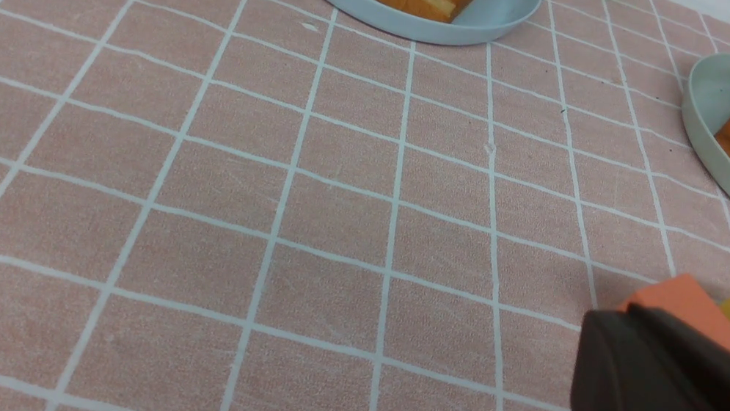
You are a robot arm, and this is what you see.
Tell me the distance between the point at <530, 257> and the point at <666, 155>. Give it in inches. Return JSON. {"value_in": 5.8}
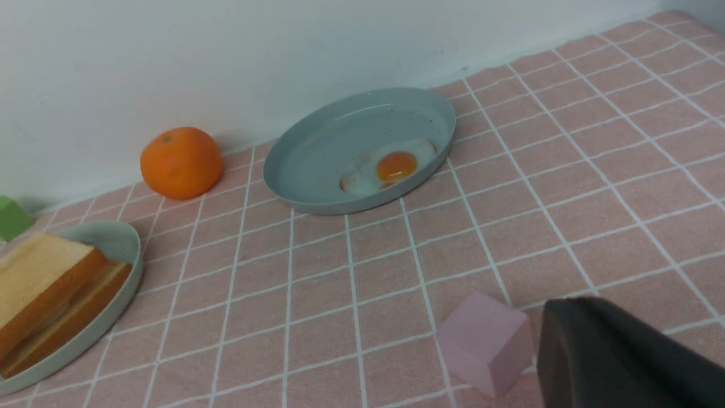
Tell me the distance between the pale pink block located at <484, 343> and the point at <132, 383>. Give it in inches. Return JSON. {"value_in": 9.7}
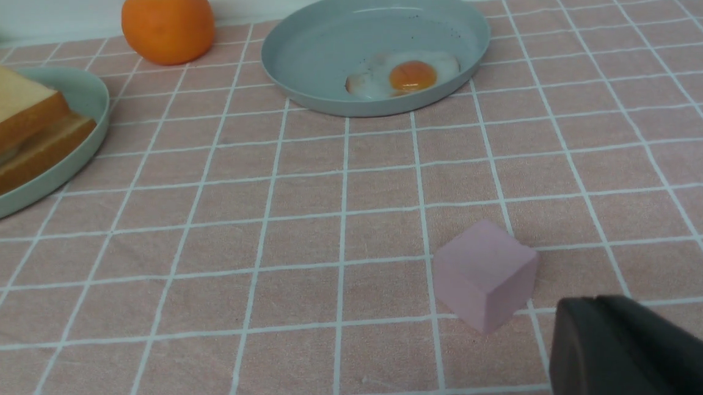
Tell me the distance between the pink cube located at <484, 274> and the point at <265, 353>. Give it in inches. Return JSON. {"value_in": 4.5}
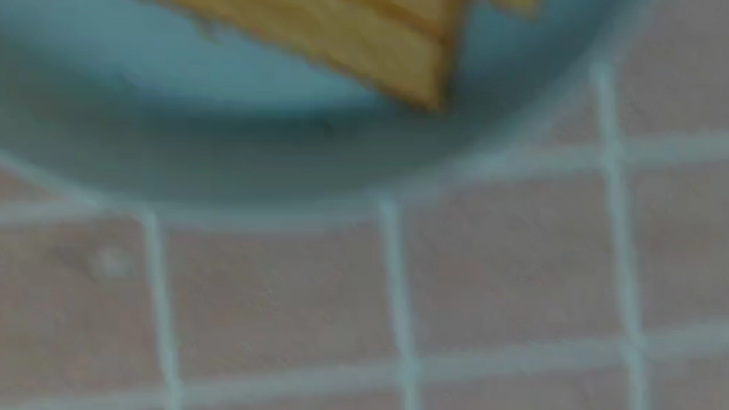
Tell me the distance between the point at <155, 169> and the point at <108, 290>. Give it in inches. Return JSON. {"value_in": 1.3}
